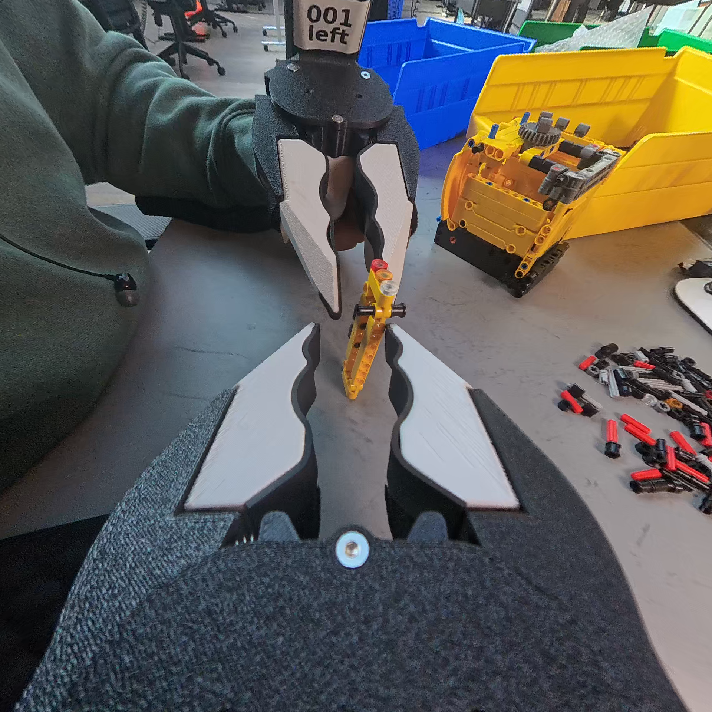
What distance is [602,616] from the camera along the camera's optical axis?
4.7 cm

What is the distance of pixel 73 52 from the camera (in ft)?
0.820

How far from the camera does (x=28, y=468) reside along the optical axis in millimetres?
167

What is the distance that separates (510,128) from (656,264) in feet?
0.690

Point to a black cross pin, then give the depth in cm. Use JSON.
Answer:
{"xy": [379, 309], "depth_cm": 13.9}

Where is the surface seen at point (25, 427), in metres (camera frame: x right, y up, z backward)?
(-0.181, -0.039, -0.163)

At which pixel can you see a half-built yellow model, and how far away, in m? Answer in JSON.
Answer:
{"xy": [520, 200], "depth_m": 0.222}

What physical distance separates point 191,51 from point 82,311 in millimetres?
4216

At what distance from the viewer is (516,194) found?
227 mm

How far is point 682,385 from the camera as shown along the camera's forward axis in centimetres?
21.3

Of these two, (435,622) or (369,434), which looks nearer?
(435,622)

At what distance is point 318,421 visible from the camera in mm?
191

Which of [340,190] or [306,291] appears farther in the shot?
[306,291]

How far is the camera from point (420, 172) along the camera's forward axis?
1.312ft

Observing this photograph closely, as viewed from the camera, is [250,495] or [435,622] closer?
[435,622]

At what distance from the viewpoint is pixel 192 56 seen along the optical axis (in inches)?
127.90

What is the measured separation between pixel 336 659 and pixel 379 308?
11.8 centimetres

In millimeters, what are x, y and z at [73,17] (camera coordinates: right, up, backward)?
(-234, 280, -247)

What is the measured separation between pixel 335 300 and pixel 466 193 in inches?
7.01
